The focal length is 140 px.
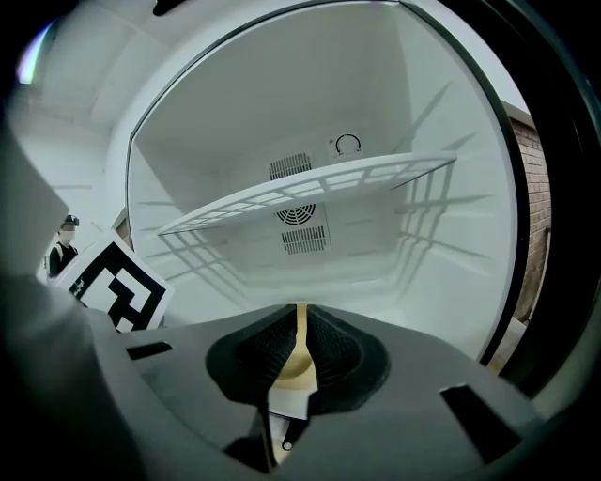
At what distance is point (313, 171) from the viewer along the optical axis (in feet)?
0.324

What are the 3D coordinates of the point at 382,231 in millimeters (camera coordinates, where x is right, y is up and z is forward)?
(158, 10, 254)

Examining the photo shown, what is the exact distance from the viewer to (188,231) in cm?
22.6

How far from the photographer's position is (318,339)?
0.085m

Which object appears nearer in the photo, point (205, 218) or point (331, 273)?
point (205, 218)

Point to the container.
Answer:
(298, 362)

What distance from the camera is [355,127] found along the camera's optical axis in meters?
0.229

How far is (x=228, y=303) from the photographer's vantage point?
29.0 cm

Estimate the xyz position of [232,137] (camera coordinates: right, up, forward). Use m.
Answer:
(-0.131, 0.189, 0.222)

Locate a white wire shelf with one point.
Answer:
[310,193]

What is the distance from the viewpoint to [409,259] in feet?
0.628

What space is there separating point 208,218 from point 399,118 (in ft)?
0.901

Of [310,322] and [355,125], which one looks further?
[355,125]

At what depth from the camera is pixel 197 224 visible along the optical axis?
0.186 metres

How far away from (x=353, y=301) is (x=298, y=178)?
0.971 ft

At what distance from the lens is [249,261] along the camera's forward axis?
0.338m

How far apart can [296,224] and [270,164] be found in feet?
0.476

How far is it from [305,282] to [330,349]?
0.245m

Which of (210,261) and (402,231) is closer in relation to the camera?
(402,231)
